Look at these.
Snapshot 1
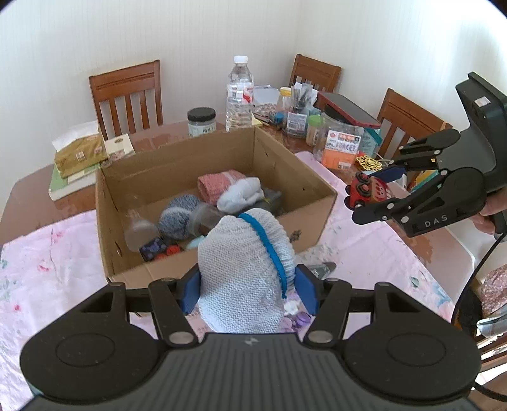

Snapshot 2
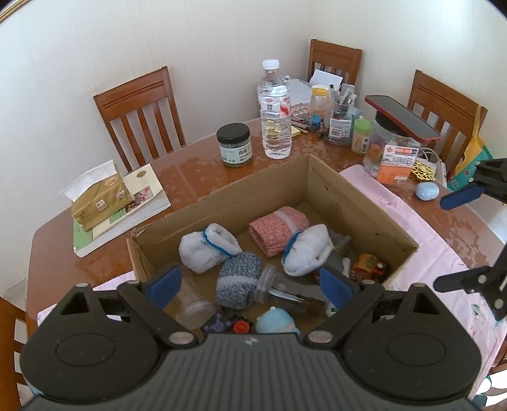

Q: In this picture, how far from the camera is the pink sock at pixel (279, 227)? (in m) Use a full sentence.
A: The pink sock at pixel (279, 227) appears at a camera distance of 0.348 meters.
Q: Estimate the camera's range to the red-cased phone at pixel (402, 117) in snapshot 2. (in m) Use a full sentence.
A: Measured from the camera, the red-cased phone at pixel (402, 117) in snapshot 2 is 0.329 meters away.
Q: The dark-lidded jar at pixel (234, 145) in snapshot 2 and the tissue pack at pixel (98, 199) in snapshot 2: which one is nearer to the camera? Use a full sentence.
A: For the dark-lidded jar at pixel (234, 145) in snapshot 2 versus the tissue pack at pixel (98, 199) in snapshot 2, closer to the camera is the tissue pack.
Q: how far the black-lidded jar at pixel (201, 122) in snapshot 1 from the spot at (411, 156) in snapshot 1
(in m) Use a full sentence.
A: The direct distance between the black-lidded jar at pixel (201, 122) in snapshot 1 and the spot at (411, 156) in snapshot 1 works out to 0.460 meters.
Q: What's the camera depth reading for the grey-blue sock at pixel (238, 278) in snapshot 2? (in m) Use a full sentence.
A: The grey-blue sock at pixel (238, 278) in snapshot 2 has a depth from the camera of 0.293 meters.
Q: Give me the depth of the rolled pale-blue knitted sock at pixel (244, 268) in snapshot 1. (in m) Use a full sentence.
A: The camera sees the rolled pale-blue knitted sock at pixel (244, 268) in snapshot 1 at a depth of 0.132 meters.
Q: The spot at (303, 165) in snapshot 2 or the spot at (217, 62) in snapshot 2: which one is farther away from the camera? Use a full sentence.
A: Of the spot at (303, 165) in snapshot 2 and the spot at (217, 62) in snapshot 2, the one with the larger depth is the spot at (217, 62) in snapshot 2.
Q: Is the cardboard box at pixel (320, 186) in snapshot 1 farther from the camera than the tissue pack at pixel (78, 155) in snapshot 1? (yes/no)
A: no
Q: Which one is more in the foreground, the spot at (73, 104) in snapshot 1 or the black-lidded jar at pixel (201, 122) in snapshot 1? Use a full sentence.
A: Comparing the spot at (73, 104) in snapshot 1 and the black-lidded jar at pixel (201, 122) in snapshot 1, the smaller distance from the camera belongs to the black-lidded jar at pixel (201, 122) in snapshot 1.
